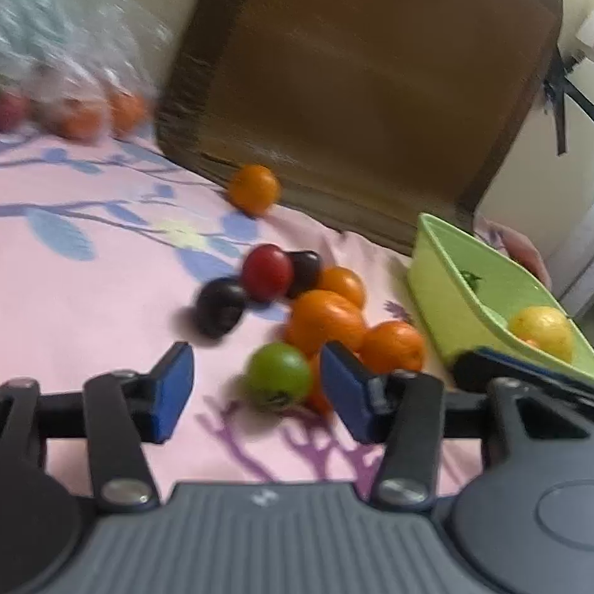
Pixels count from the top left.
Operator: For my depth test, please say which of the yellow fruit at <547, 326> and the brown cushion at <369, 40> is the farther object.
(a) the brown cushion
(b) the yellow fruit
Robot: (a) the brown cushion
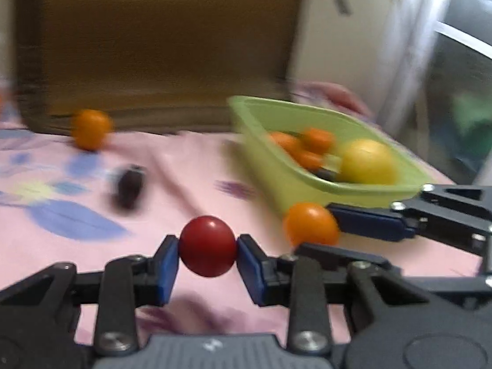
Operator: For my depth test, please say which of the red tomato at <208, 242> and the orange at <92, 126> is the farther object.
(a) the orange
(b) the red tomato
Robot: (a) the orange
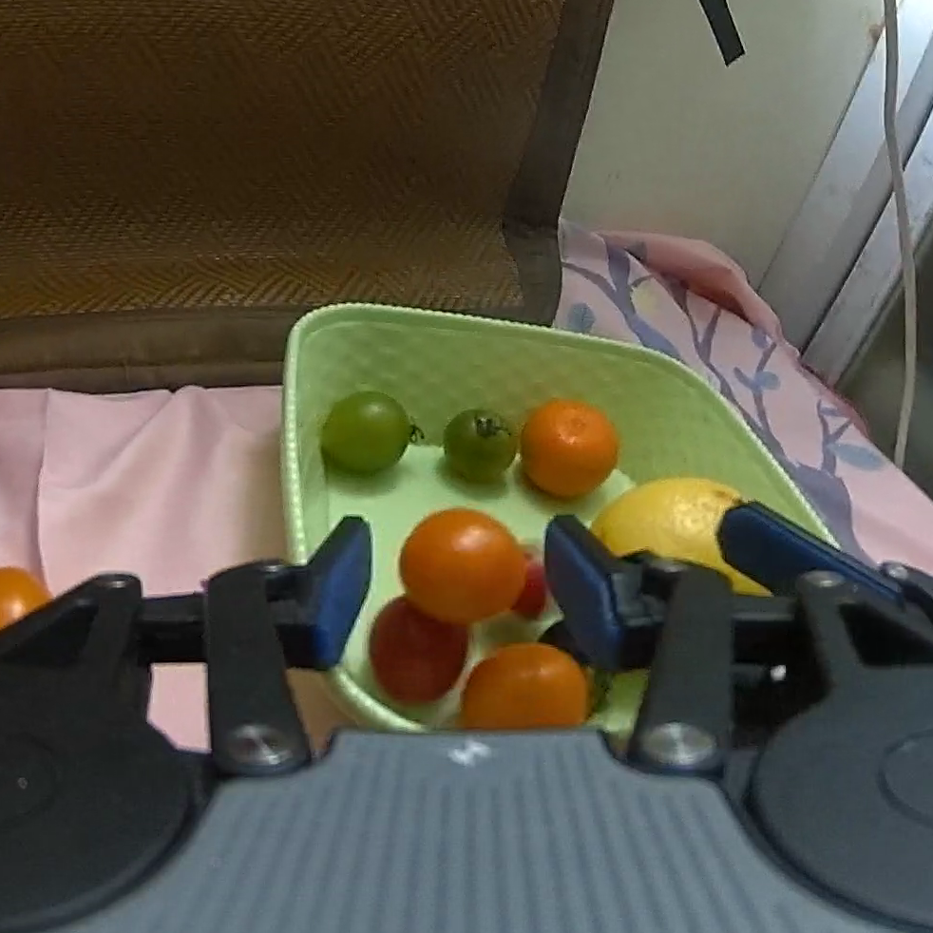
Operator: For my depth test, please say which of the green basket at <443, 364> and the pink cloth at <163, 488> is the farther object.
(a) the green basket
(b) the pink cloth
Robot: (a) the green basket
